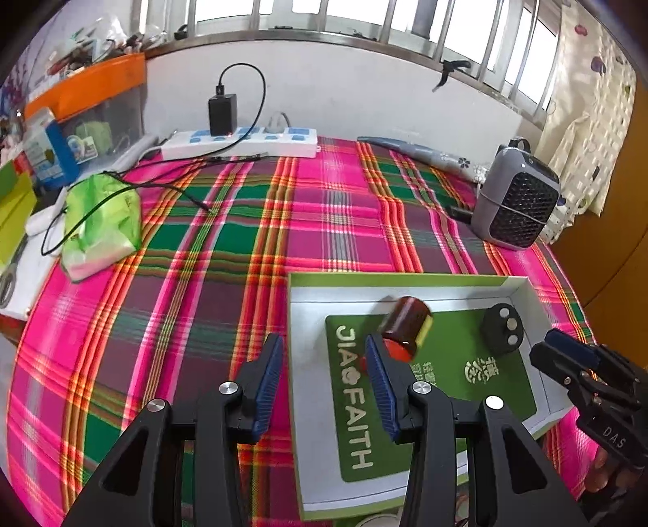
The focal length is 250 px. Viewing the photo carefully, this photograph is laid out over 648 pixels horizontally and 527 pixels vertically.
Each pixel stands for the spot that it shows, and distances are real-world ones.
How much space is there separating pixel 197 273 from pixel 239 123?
44.3 centimetres

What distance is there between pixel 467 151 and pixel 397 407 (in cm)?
73.1

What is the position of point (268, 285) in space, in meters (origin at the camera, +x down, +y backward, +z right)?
(0.008, -0.193, -0.043)

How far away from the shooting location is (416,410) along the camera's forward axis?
71mm

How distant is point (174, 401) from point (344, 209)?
243 millimetres

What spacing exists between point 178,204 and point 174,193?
0.030 m

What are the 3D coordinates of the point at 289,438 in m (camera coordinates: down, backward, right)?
(0.097, -0.125, -0.020)

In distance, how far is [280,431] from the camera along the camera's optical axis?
0.418ft

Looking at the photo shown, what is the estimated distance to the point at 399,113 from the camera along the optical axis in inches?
18.93

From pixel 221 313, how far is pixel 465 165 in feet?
1.494

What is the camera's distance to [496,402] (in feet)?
0.204

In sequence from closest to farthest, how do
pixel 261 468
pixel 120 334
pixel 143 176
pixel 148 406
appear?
1. pixel 148 406
2. pixel 261 468
3. pixel 120 334
4. pixel 143 176

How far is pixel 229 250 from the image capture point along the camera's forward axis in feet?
0.690

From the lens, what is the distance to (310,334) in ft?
0.560

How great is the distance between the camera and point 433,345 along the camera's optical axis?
17.6 cm

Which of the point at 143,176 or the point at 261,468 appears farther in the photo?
the point at 143,176

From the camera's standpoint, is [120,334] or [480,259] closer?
[120,334]

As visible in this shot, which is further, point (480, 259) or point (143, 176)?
point (143, 176)

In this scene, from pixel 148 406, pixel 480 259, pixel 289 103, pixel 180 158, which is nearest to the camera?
pixel 148 406

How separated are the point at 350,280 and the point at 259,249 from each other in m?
0.091

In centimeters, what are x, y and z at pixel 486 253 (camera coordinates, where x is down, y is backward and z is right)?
(-2.8, -26.6, 20.5)

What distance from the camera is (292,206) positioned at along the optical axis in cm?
26.1

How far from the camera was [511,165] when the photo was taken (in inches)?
7.85
